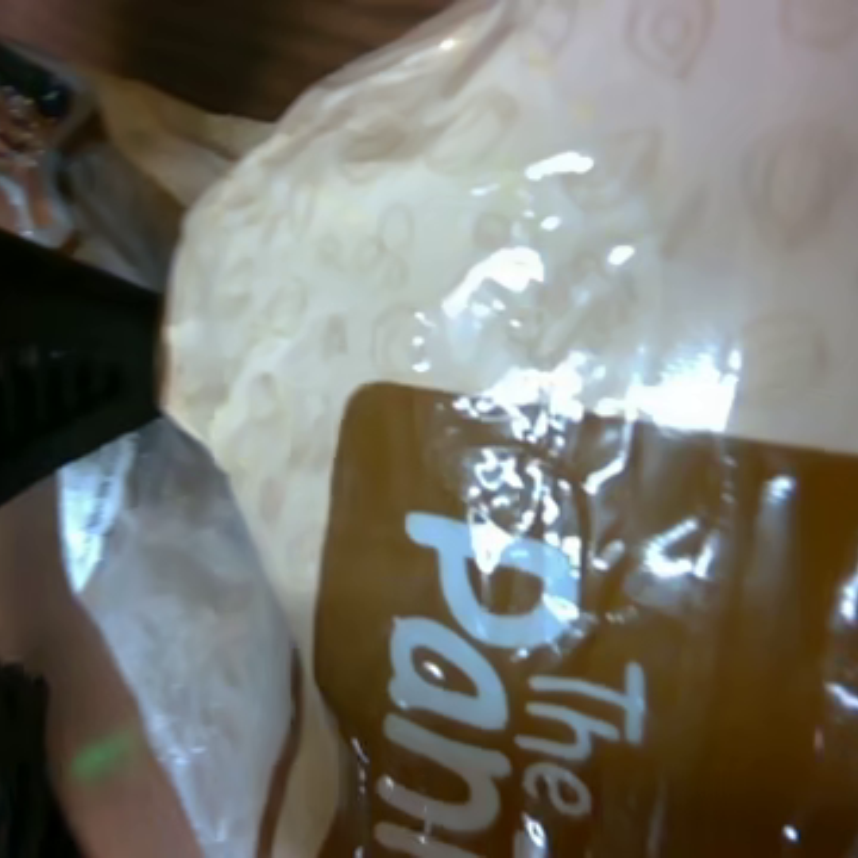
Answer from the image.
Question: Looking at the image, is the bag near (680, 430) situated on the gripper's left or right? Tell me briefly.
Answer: Right for the bag near (680, 430).

